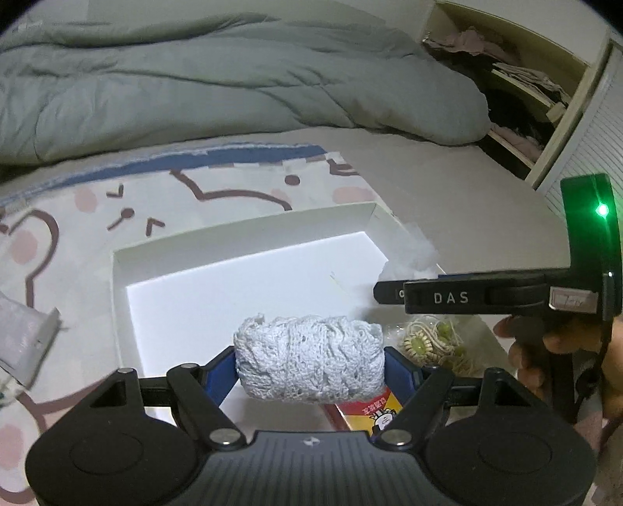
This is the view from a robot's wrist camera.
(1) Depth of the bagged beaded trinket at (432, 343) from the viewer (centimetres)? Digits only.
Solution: 25.9
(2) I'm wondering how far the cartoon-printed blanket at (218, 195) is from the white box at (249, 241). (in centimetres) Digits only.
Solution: 10.1
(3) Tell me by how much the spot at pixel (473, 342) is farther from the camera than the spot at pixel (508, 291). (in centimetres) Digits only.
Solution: 14.8
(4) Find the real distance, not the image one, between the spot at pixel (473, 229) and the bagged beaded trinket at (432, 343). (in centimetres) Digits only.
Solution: 37.4
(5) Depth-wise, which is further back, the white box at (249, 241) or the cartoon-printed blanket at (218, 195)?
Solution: cartoon-printed blanket
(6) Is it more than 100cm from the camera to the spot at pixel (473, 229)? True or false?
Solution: False.
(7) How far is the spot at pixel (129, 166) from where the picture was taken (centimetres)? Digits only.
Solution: 34.9
